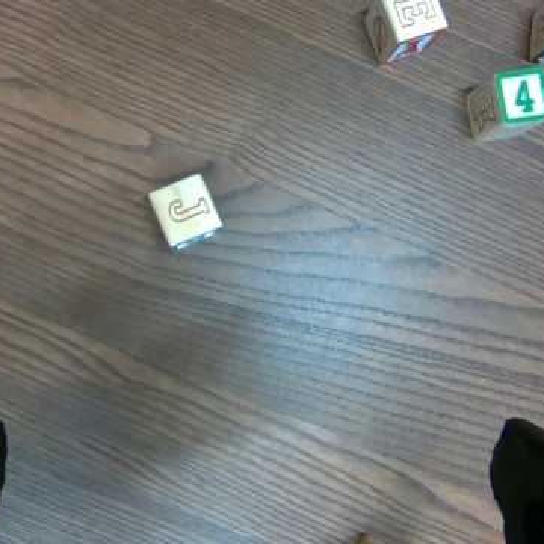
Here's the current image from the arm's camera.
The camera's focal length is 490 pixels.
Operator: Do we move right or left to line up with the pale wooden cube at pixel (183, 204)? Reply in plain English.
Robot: Easy: left.
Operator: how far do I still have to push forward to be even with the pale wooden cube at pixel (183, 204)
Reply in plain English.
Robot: Approx. 17.4 cm.
